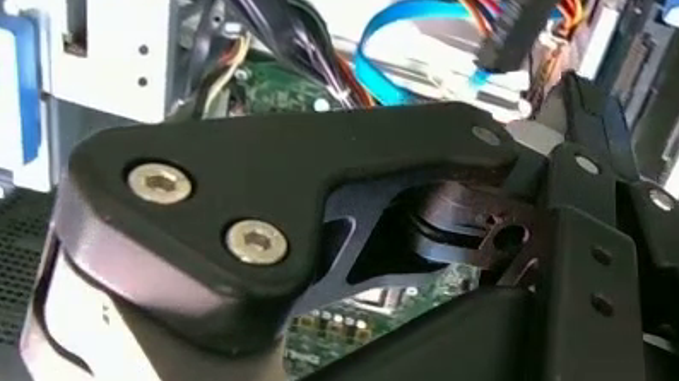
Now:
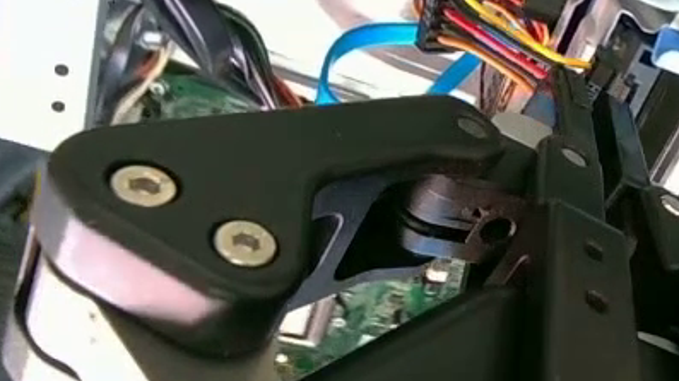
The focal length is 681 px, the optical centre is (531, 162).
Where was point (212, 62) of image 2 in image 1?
[277, 43]
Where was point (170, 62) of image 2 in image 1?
[250, 50]
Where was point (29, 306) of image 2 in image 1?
on the gripper
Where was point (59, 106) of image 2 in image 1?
[143, 82]
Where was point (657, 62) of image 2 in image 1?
[669, 20]
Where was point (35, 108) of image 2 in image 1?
[123, 83]
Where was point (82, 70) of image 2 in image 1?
[160, 50]
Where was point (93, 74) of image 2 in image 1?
[170, 54]
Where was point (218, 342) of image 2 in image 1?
on the gripper
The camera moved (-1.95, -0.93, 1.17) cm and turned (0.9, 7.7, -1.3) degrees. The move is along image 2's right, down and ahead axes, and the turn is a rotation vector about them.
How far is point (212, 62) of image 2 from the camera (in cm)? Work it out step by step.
Same point in image 1: (277, 43)
Lens distortion: small
Without the rotation = (277, 43) rotated by (-0.9, -7.7, 1.3) degrees = (170, 40)
Disparity in x = 170 − 212 = -42 px
Pixels from centre = 170 − 531 = -361 px
Depth = (focal length × move right − pixels from centre × move ahead) / disparity = (681 × (-1.95) − (-361) × 1.17) / (-42) = (-1327.95 − (-422.37)) / (-42) = -905.58 / (-42) = 21.6 cm
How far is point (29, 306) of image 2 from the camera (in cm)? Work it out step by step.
Same point in image 1: it moves with the camera, so can't triangulate
Depth by eye ≈ 7.6 cm
